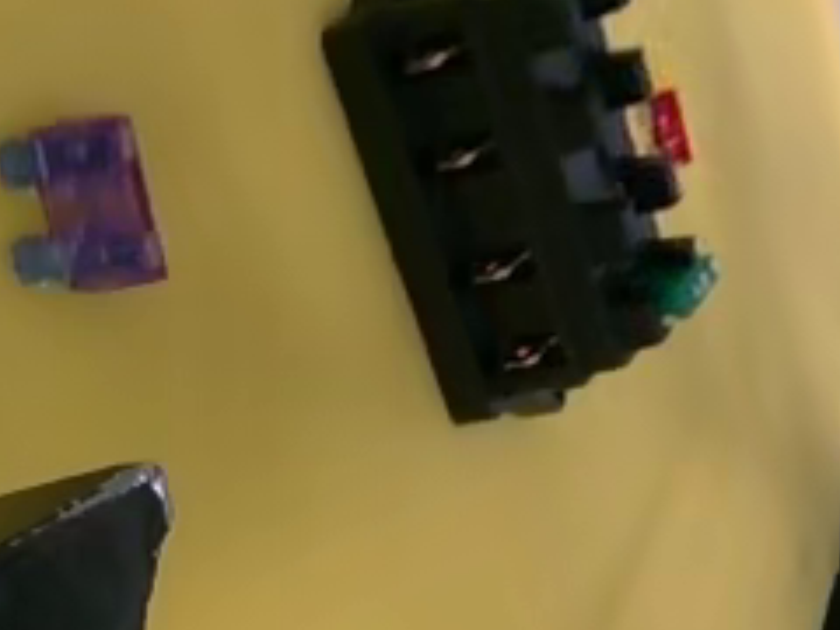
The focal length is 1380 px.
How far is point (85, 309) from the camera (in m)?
0.15
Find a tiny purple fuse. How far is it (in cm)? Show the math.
Position in the image: (78, 162)
Endpoints: (65, 120), (93, 289)
Span in the image = √((93 - 65)² + (289 - 120)²) = 171 px
True span ≈ 1.8 cm
Distance = focal length × true span / span in the image = 1380 × 1.8 / 171 = 14.5 cm
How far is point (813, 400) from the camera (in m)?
0.43
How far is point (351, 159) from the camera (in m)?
0.20
